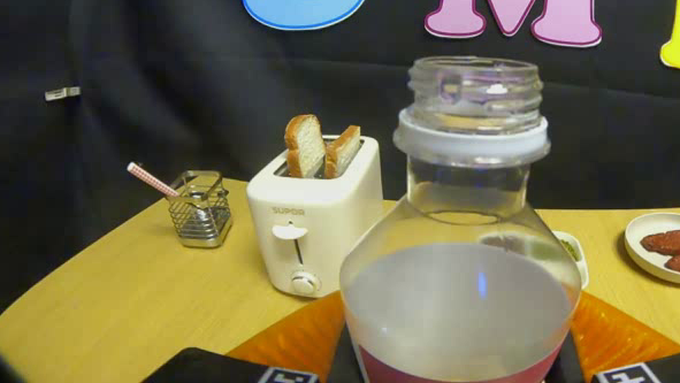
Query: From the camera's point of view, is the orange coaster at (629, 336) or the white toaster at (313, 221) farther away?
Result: the white toaster
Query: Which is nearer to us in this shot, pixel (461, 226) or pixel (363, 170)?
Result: pixel (461, 226)
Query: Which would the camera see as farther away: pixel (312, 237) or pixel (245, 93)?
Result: pixel (245, 93)
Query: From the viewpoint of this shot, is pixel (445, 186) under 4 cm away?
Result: no
